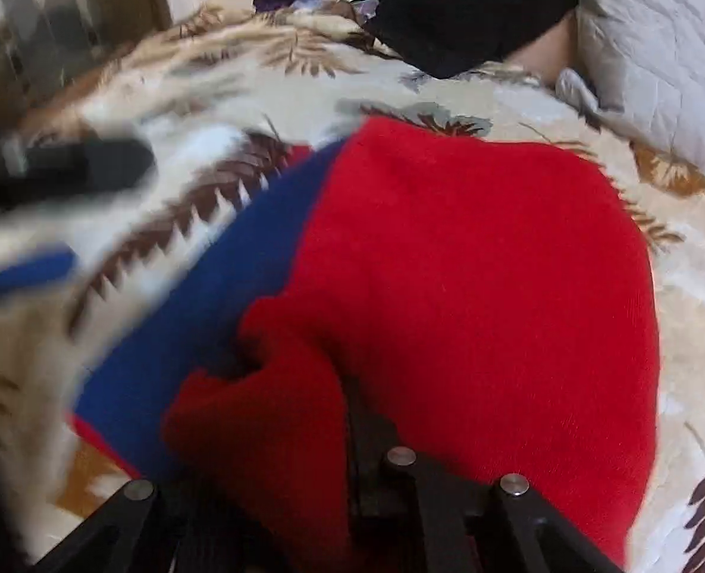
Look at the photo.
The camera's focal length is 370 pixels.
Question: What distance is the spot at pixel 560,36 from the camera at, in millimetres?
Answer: 385 mm.

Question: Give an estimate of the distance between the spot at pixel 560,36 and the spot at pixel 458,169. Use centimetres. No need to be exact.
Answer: 45 cm.

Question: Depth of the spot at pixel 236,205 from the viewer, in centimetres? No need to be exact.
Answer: 23 cm.

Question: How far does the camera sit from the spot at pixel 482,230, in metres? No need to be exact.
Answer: 0.16 m.

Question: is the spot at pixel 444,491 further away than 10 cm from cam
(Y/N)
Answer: N.

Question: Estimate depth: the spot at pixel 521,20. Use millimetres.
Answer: 384 mm.

